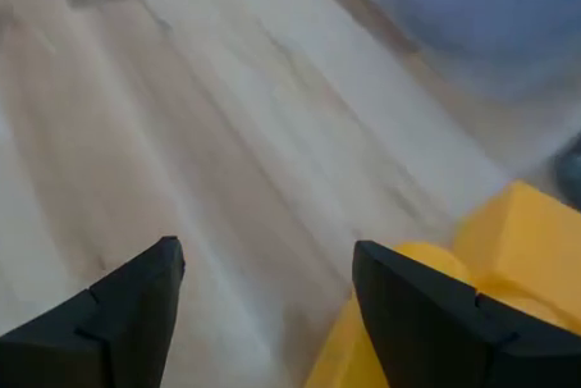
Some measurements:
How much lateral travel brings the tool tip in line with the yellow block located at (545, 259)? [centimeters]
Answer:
8.4 cm to the right
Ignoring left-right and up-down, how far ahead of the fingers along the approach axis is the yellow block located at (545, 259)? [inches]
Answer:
~0.5 in
